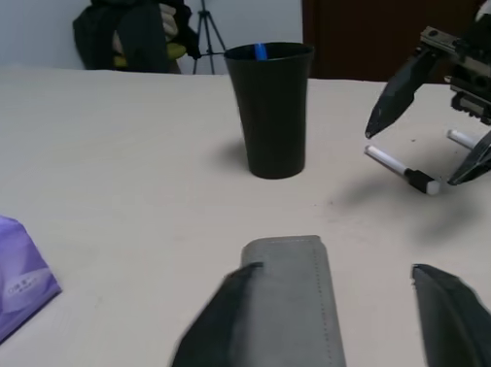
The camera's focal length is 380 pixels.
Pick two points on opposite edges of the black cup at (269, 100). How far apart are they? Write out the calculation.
Real span ≈ 13.3 cm
Endpoints: (269, 44), (269, 178)
Span in the image = 178 - 44 = 134 px
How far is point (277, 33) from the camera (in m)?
2.26
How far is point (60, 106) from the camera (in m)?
0.64
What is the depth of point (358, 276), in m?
0.26
